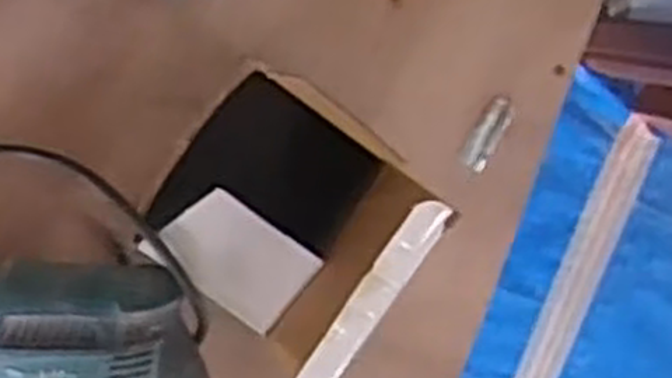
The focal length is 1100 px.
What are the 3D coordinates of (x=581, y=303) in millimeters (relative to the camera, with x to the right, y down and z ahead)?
(305, 142, 1416)

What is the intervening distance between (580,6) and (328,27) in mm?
150

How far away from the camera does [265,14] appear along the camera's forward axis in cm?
63.8

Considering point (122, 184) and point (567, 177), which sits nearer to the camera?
point (122, 184)

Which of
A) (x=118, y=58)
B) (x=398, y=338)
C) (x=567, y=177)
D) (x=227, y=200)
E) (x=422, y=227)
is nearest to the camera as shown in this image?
(x=422, y=227)

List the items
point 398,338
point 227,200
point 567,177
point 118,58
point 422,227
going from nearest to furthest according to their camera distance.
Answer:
point 422,227 → point 227,200 → point 118,58 → point 398,338 → point 567,177

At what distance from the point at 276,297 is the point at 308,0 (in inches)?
7.03

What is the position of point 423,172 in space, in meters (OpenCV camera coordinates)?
(0.052, -0.010, 0.667)

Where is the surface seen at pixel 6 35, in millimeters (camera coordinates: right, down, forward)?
(-190, -89, 617)

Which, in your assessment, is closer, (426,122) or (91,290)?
(91,290)

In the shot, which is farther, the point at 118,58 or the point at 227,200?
the point at 118,58

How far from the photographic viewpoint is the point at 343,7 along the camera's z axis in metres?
0.65

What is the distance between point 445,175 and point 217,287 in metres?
0.17

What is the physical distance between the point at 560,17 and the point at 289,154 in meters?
0.19

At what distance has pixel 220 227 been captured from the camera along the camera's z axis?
22.36 inches

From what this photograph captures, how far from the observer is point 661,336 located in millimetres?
1434

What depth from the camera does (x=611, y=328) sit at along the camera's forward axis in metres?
1.42

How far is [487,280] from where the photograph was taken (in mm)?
685

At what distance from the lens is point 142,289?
1.909 ft

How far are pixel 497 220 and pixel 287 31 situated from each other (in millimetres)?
171

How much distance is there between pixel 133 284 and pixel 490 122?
0.24 m

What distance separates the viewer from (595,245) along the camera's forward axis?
1.41 m

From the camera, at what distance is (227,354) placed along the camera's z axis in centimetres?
71.7
